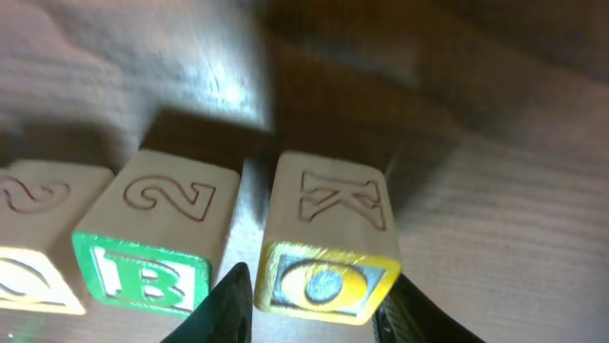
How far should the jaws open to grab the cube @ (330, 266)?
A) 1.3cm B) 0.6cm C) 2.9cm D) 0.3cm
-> C
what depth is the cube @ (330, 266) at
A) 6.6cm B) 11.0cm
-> A
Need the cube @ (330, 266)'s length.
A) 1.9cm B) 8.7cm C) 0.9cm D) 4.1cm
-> D
